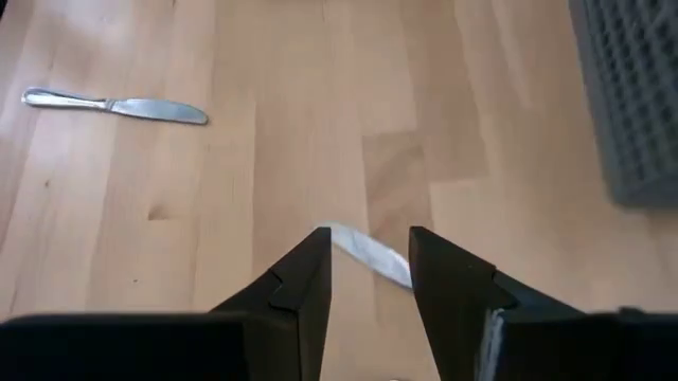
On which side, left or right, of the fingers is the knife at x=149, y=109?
left
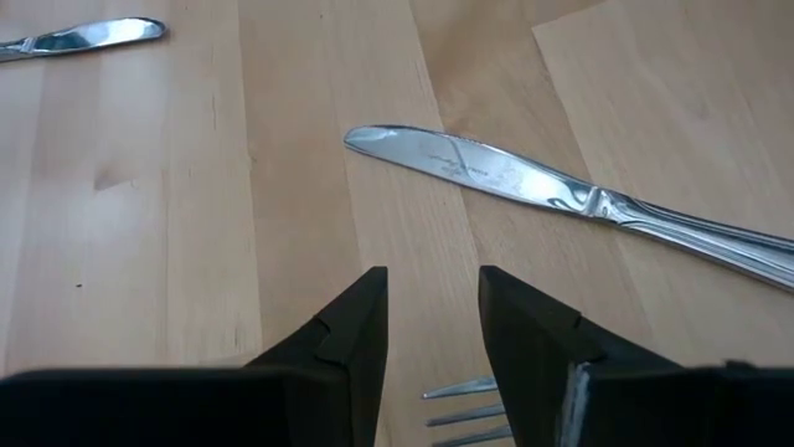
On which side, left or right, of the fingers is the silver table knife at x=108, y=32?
left
